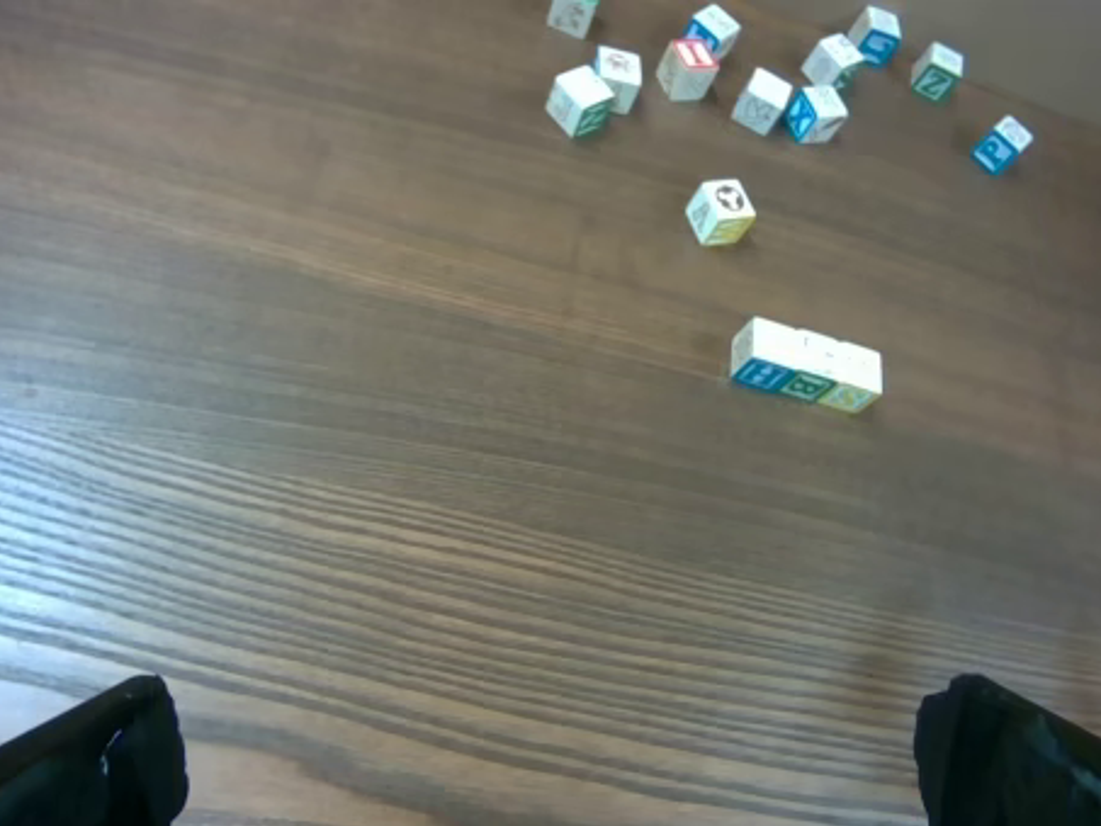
<question>Quick check: width of the W-marked cube seen at (720, 210), in millimeters? Answer in JSON.</question>
<answer>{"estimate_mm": 37}</answer>
